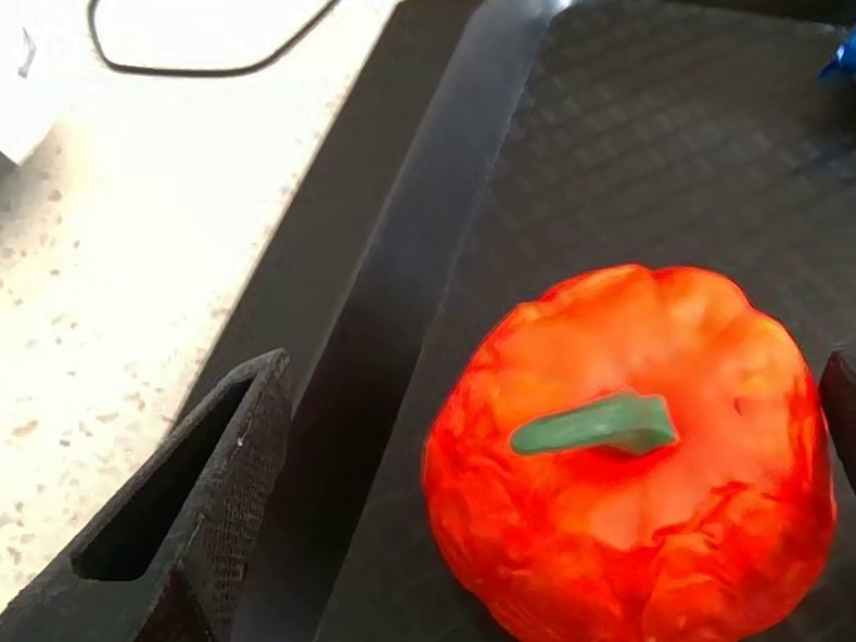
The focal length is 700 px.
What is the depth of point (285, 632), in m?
0.161
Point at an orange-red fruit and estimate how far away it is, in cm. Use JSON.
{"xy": [633, 556], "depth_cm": 11.4}
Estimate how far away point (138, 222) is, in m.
0.234
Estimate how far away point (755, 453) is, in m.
0.118
